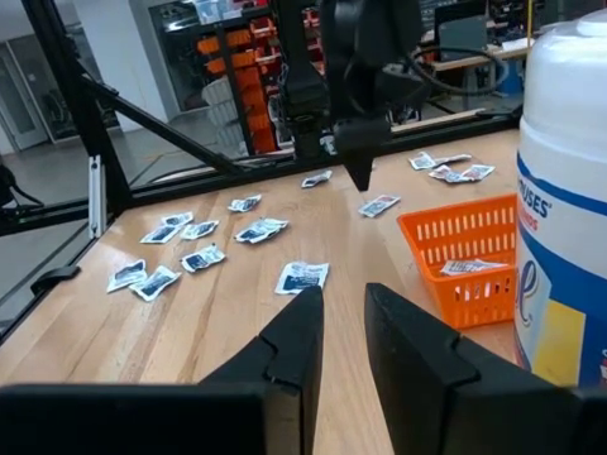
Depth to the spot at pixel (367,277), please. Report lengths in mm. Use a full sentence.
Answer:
The distance between the lens and the spot at pixel (367,277) is 402 mm.
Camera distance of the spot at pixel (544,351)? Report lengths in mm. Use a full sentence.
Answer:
The camera is separated from the spot at pixel (544,351) by 130 mm.
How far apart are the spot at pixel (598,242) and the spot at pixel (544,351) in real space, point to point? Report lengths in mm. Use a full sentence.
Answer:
Taking depth into account, the spot at pixel (598,242) and the spot at pixel (544,351) are 47 mm apart.
